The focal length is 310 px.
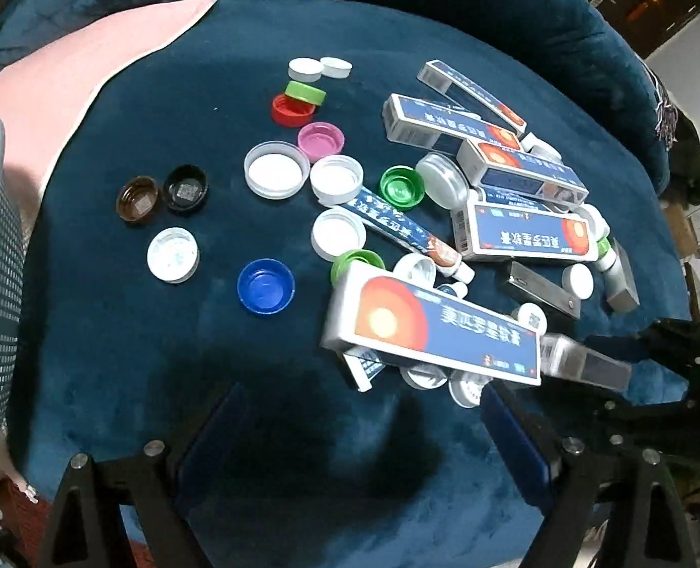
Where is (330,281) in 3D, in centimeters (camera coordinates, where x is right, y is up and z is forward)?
(-1.2, 0.1, 18.2)

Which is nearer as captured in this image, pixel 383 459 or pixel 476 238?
pixel 383 459

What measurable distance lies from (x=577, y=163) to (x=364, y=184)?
0.359 m

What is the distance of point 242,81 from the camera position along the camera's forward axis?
21.8 centimetres

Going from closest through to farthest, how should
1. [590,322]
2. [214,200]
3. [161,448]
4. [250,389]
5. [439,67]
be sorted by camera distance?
[161,448], [250,389], [214,200], [590,322], [439,67]

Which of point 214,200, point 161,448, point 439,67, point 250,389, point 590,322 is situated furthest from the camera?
point 439,67

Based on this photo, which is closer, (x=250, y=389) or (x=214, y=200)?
(x=250, y=389)

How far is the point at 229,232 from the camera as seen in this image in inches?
6.89

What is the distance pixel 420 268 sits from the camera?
18.8cm

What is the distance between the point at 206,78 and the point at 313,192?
0.545 ft

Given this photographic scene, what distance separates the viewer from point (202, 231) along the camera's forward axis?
171 mm

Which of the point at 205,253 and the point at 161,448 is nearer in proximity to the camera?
the point at 161,448

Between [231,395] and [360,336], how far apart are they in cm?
5.6

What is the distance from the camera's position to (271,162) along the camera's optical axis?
18.8 centimetres

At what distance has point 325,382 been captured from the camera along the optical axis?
0.541ft

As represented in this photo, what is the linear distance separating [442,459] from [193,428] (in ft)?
0.506

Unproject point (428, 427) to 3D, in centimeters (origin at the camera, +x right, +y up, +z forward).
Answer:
(4.8, -8.8, 17.2)

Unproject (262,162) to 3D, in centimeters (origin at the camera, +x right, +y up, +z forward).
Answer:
(-5.8, 8.0, 18.7)

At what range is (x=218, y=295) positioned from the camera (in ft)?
0.537

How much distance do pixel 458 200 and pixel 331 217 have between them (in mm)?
87

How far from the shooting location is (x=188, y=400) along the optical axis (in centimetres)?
14.2

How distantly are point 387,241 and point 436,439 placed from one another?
5.13 inches

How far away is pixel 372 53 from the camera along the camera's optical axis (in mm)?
286
